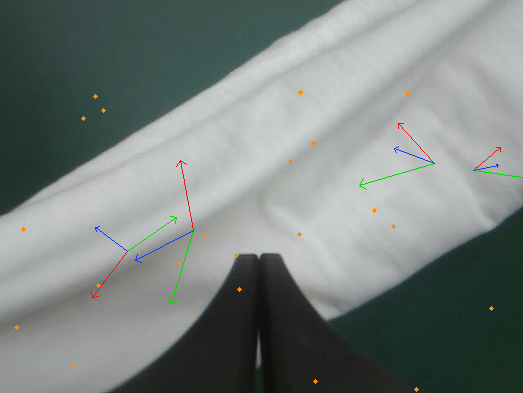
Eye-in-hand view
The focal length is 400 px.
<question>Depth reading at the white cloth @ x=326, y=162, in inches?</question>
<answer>roughly 8.0 inches</answer>
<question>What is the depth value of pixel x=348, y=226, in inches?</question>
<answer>roughly 7.7 inches</answer>
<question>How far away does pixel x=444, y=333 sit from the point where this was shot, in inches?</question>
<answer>roughly 8.6 inches</answer>
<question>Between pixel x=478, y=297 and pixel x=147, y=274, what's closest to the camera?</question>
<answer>pixel x=147, y=274</answer>
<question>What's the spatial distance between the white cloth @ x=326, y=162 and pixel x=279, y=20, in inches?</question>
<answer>roughly 3.0 inches</answer>
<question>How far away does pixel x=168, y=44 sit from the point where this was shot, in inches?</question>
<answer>roughly 7.8 inches</answer>
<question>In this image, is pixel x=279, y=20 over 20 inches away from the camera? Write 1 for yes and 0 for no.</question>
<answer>0</answer>
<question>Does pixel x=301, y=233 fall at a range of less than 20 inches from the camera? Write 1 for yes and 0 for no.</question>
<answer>1</answer>
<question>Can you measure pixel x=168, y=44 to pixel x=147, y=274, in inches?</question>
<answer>roughly 4.4 inches</answer>
